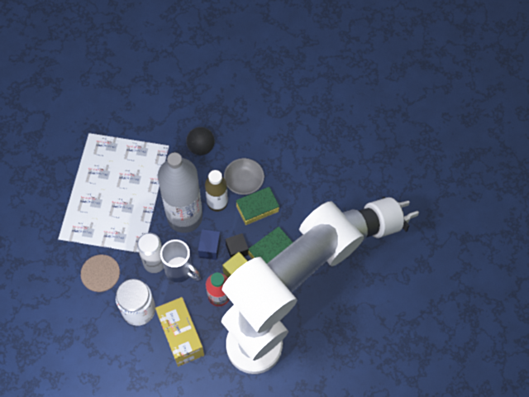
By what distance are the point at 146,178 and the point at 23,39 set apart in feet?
1.80

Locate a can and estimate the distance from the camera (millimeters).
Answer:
(150, 252), 1829 millimeters

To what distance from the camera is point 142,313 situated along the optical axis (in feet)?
5.97

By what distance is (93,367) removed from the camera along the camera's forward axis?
1854 mm

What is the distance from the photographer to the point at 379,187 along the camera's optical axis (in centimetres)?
205.4

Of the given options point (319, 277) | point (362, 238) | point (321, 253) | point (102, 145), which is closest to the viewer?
point (321, 253)

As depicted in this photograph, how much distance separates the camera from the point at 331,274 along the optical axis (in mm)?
1957

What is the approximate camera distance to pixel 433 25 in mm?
2261

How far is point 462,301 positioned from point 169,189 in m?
0.74

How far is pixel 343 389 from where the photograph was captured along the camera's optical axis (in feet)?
6.05

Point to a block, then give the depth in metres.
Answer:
[236,246], 1.936 metres

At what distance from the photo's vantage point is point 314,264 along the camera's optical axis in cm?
165.4

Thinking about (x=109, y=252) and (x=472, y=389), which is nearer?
(x=472, y=389)

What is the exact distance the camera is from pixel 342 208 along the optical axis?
6.655 ft

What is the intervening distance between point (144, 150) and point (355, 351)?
731mm

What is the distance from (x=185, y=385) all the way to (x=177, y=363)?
0.187 ft

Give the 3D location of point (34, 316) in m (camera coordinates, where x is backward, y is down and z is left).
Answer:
(-1.901, 0.275, 0.537)

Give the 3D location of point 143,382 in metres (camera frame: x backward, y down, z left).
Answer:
(-1.842, 0.416, 0.274)

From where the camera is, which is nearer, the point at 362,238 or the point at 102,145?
the point at 362,238
